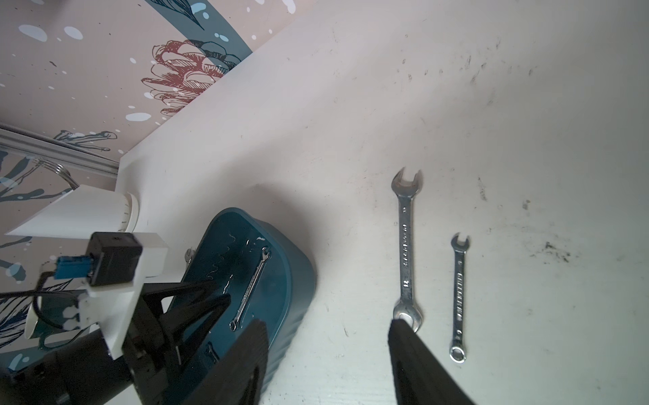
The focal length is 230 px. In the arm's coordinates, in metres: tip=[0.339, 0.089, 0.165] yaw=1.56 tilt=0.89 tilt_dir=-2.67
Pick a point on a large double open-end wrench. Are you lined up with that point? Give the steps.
Large double open-end wrench: at (406, 311)
Spot straight below the gripper: (404, 299)
Gap right in the image ≈ 0.001 m
Gap up in the image ≈ -0.010 m
Image right, in the arm's axes = (cos(yaw), sin(yaw)) = (cos(1.56), sin(1.56)) = (0.011, 1.000)
Image up, in the arm's axes = (-sin(yaw), cos(yaw)) = (-1.000, 0.011)
Move = gap right × image right + gap up × image up = 0.001 × (0.011, 1.000) + (-0.010) × (-1.000, 0.011) = (0.010, 0.001) m
Target = tip + move = (0.339, 0.089) + (0.010, 0.001) = (0.349, 0.090) m
Distance to move = √(0.010² + 0.001²) = 0.010 m
Lined up (within 0.02 m)? 0.010 < 0.02, so yes
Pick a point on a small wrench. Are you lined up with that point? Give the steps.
Small wrench: at (458, 355)
Spot straight below the gripper: (404, 299)
Gap right in the image ≈ 0.041 m
Gap up in the image ≈ -0.040 m
Image right, in the arm's axes = (cos(yaw), sin(yaw)) = (cos(1.56), sin(1.56)) = (0.011, 1.000)
Image up, in the arm's axes = (-sin(yaw), cos(yaw)) = (-1.000, 0.011)
Move = gap right × image right + gap up × image up = 0.041 × (0.011, 1.000) + (-0.040) × (-1.000, 0.011) = (0.040, 0.041) m
Target = tip + move = (0.339, 0.089) + (0.040, 0.041) = (0.379, 0.130) m
Distance to move = √(0.040² + 0.041²) = 0.057 m
Lined up (within 0.02 m)? 0.057 ≥ 0.02, so no
